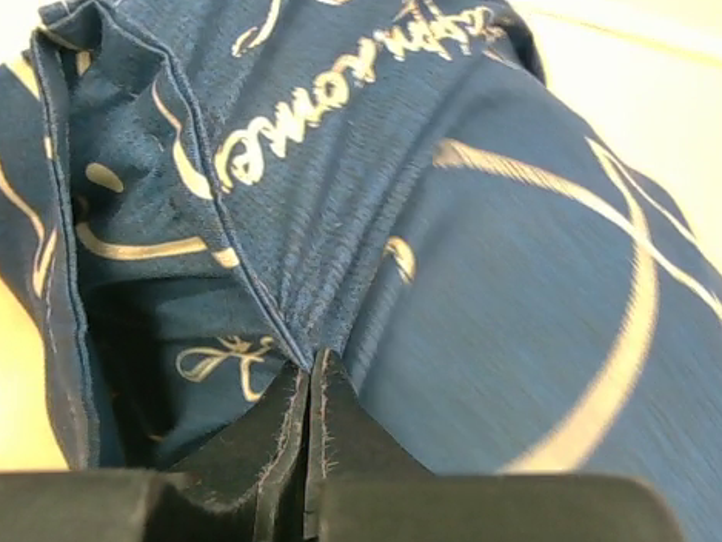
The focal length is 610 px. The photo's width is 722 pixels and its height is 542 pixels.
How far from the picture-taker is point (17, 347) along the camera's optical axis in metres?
0.394

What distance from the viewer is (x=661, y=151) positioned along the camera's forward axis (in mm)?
566

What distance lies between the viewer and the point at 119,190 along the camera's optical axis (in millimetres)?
178

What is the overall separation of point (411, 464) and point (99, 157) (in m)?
0.138

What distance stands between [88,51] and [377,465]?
147mm

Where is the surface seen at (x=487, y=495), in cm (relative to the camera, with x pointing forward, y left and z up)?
(3.3, -0.7, -1.2)

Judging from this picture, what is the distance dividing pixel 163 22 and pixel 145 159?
3.9cm

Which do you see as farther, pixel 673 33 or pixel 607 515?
pixel 673 33

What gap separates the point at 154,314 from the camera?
0.173 meters

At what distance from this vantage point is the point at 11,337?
395mm

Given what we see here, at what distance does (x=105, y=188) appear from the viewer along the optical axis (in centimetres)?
17.7

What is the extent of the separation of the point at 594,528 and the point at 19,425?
42.2 cm

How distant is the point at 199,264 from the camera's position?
0.169 meters

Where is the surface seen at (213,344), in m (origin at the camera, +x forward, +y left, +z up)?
(0.170, 0.042, -0.021)

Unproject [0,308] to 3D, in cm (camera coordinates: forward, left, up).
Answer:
(40.1, 24.5, -2.6)

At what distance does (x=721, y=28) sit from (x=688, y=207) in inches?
9.04

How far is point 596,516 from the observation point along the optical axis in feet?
0.107

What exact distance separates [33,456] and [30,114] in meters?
0.285

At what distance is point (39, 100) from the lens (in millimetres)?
161
